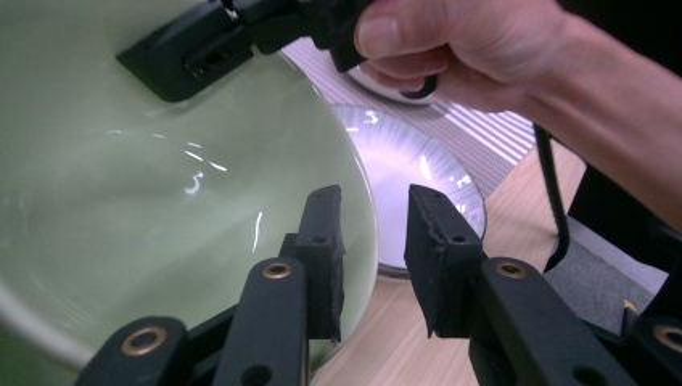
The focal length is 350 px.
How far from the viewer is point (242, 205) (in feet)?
0.52

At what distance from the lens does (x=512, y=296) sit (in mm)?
61

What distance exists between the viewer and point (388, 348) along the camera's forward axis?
0.725ft

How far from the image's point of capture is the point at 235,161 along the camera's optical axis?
0.507 ft

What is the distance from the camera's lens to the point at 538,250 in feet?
1.10

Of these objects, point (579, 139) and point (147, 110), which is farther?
point (579, 139)

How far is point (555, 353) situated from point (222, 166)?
13.7 cm

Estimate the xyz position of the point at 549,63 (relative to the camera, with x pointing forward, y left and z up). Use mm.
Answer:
(164, -98, 61)

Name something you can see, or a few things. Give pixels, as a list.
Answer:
- green bowl (147, 200)

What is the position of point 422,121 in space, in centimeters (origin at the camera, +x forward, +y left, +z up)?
(43.7, -10.1, 8.9)

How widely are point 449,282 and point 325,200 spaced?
3.8 centimetres

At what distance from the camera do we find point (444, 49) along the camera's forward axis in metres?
0.17

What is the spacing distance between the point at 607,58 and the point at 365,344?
0.669ft

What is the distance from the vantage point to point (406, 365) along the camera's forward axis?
0.22 meters

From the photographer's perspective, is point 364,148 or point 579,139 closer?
point 579,139

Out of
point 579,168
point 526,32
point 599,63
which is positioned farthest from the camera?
point 579,168

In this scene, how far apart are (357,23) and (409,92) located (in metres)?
0.09

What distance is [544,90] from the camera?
0.18 meters
